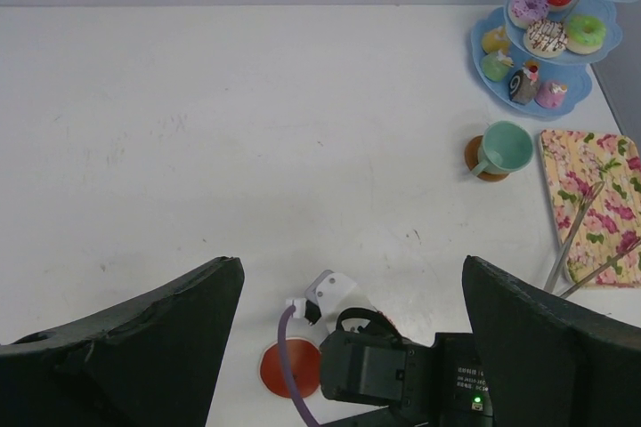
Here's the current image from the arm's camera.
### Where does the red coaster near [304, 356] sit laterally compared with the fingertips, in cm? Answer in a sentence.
To line the gripper up with the red coaster near [304, 356], it needs to move 6.5 centimeters to the left.

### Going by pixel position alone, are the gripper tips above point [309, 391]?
Yes.

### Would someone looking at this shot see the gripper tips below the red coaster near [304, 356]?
No.

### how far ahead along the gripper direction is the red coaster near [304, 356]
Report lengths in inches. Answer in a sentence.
The remaining forward travel before the fingers are even with the red coaster near [304, 356] is 4.3 inches.

